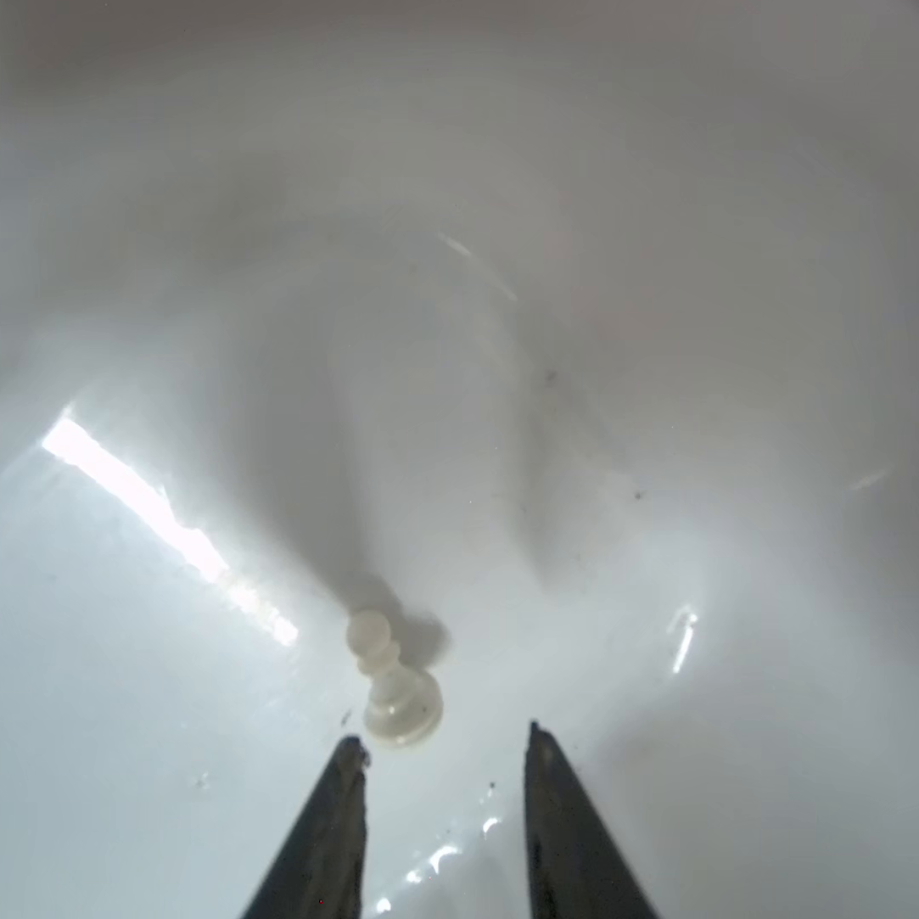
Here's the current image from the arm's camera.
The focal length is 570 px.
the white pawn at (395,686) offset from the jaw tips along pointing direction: 2.1 cm
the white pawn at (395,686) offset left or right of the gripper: left 1.0 cm
